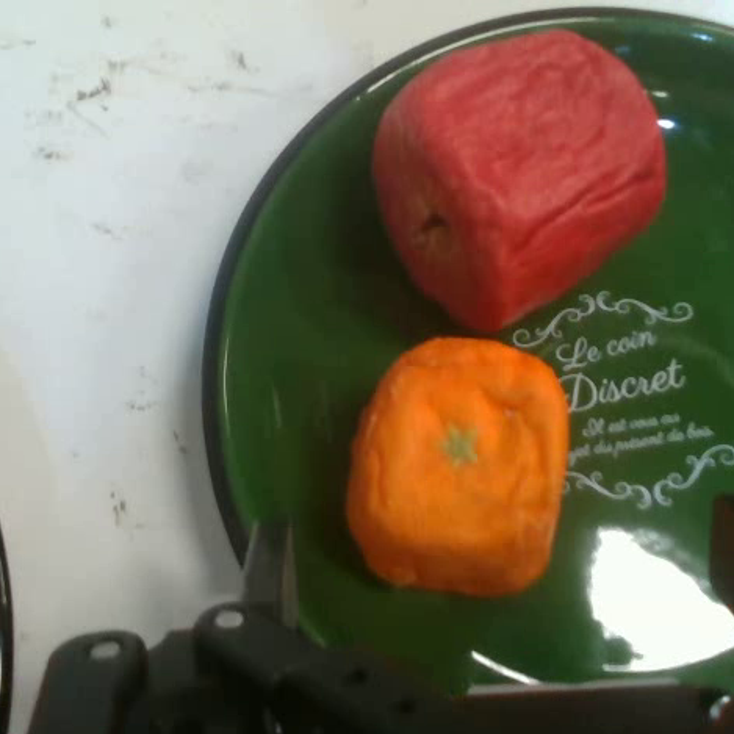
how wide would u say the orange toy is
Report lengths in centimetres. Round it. Probably around 5cm.
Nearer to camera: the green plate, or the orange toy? the orange toy
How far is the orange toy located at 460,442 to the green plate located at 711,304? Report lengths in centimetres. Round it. Just about 11cm.
